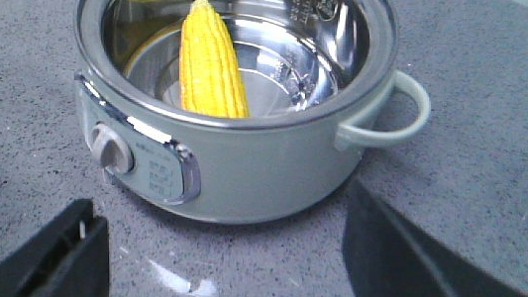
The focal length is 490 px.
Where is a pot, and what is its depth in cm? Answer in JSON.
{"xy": [310, 22], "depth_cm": 44.5}
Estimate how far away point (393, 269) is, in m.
0.09
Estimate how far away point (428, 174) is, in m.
0.43
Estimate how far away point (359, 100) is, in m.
0.31
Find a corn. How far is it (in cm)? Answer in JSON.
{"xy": [211, 83], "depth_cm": 37.3}
